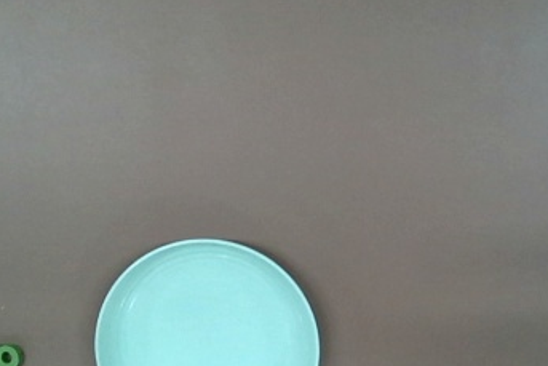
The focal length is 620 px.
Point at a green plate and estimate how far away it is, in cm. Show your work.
Pixel: (208, 346)
Opposite edges: (95, 347), (320, 347)
Apparent size = 320 - 95 = 225 px
True size: about 20.0 cm
Distance from the camera = focal length * true size / apparent size = 620 * 20.0 / 225 = 55.1 cm
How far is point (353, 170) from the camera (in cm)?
54.1
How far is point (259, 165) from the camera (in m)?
0.545
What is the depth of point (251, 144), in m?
0.543
